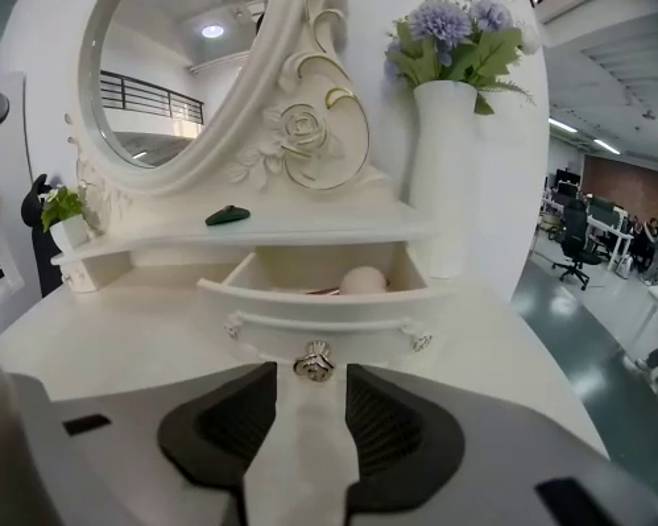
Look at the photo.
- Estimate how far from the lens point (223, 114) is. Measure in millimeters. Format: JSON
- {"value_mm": 212}
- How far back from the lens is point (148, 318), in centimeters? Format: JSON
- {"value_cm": 20.5}
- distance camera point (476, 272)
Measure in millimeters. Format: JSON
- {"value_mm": 261}
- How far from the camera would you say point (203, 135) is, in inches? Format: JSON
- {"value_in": 8.8}
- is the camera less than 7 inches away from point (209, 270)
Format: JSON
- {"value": false}
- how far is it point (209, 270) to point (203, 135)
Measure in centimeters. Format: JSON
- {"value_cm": 21.7}
